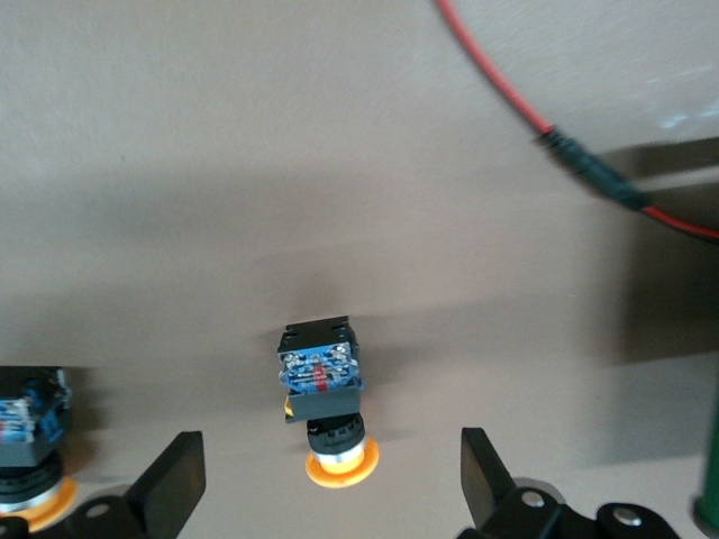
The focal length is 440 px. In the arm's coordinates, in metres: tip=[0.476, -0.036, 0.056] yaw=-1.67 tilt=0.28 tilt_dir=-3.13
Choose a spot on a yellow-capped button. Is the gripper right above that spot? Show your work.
Yellow-capped button: pixel (324, 387)
Going straight down, the gripper lands at: (337, 377)
Offset right in the image: about -0.006 m
Offset up in the image: about -0.006 m
Image right, in the arm's axes = (cos(yaw), sin(yaw)) = (cos(-1.67), sin(-1.67)) = (-0.099, -0.995)
Image up, in the arm's axes = (-sin(yaw), cos(yaw)) = (0.995, -0.099)
Move = offset right * image right + offset up * image up = -0.006 * (-0.099, -0.995) + (-0.006) * (0.995, -0.099) = (-0.005, 0.007) m
Goal = tip + move = (0.476, -0.036) + (-0.005, 0.007) = (0.471, -0.029) m
Distance to move = sqrt((-0.005)^2 + 0.007^2) = 0.009 m
Lined up (within 0.02 m)? 0.009 < 0.02, so yes
